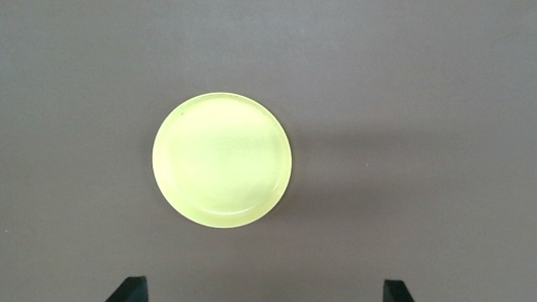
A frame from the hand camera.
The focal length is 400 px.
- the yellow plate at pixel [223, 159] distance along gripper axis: 38.5 centimetres
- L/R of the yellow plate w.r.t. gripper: left
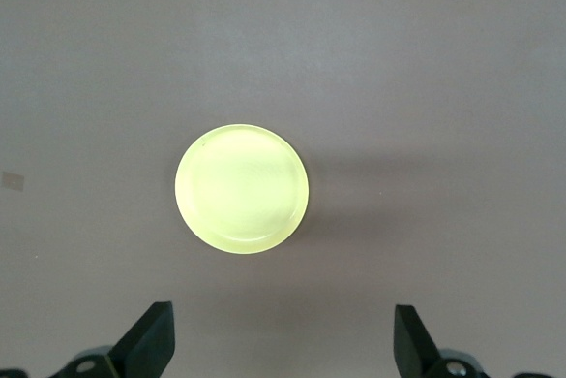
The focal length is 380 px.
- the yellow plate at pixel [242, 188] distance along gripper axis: 37.5 centimetres
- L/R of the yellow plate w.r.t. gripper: left
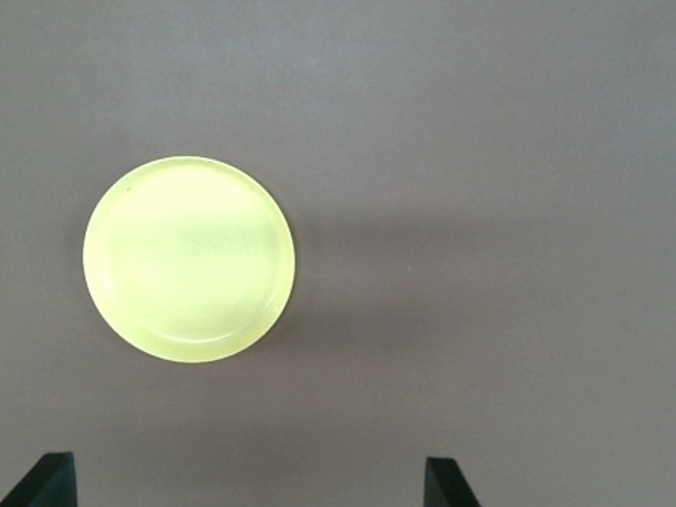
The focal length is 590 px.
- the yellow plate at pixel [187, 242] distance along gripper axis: 37.4 centimetres
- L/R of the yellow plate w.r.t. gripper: left
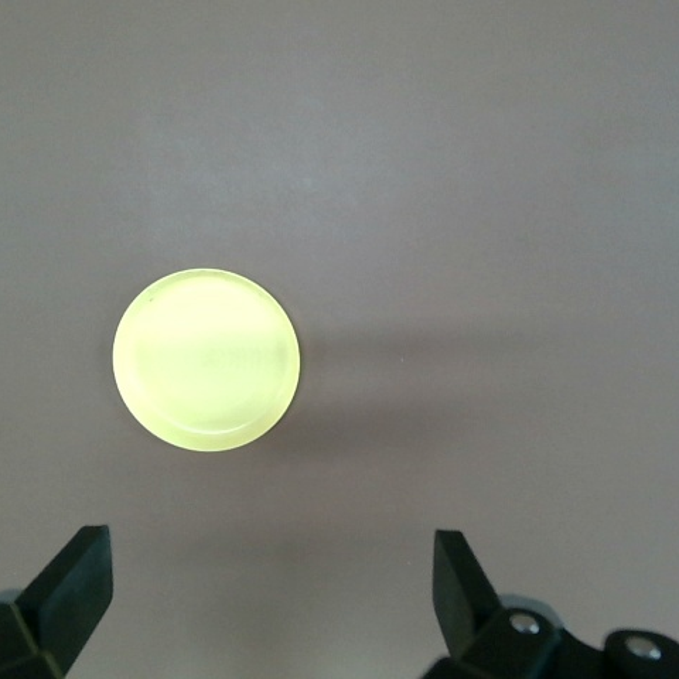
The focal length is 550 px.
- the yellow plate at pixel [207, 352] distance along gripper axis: 39.7 centimetres
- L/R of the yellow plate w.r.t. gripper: left
